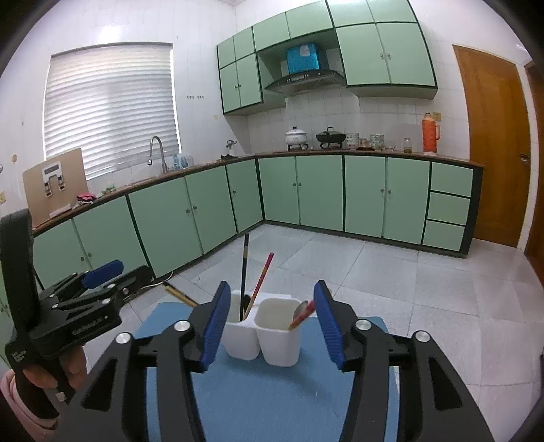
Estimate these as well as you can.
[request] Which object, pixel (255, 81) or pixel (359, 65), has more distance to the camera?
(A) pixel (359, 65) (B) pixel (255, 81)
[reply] (B) pixel (255, 81)
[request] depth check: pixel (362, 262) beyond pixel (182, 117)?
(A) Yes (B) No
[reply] (B) No
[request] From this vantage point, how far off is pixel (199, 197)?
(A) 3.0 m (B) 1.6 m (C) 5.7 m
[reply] (B) 1.6 m
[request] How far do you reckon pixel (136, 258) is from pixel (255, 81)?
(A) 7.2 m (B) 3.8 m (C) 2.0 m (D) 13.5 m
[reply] (C) 2.0 m
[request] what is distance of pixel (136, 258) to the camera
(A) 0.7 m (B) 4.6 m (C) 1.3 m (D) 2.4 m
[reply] (C) 1.3 m
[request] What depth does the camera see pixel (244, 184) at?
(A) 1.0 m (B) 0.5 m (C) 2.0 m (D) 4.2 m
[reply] (C) 2.0 m
